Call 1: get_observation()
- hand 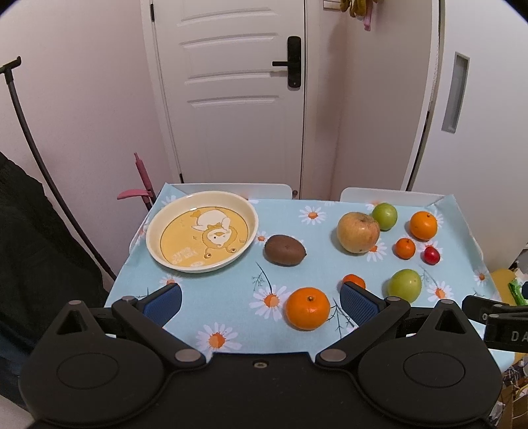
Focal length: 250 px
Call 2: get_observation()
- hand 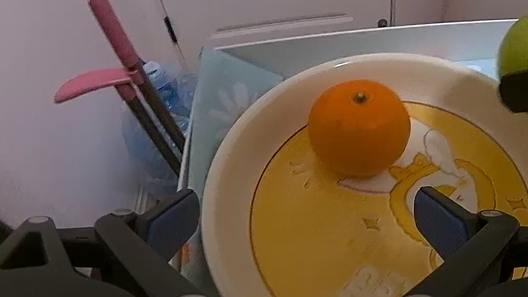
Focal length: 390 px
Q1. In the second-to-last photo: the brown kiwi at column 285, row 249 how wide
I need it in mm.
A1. 66 millimetres

